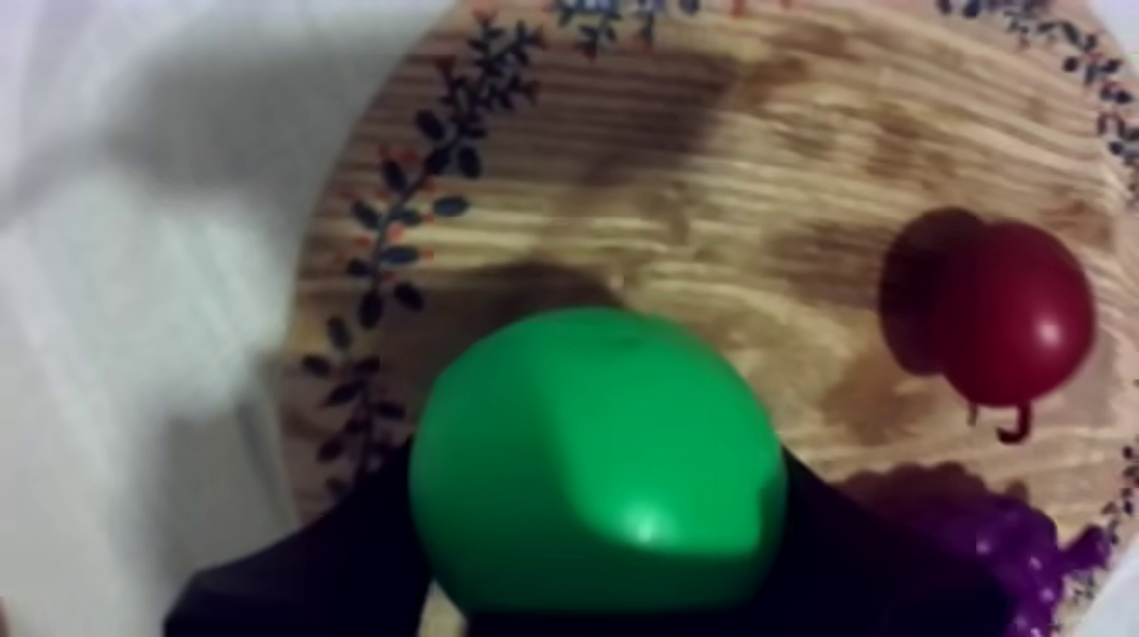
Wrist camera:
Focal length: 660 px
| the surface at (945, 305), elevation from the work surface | 0.023 m. |
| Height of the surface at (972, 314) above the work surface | 0.032 m. |
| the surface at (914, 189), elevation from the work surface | 0.000 m. |
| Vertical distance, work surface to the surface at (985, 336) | 0.036 m. |
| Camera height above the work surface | 0.164 m. |
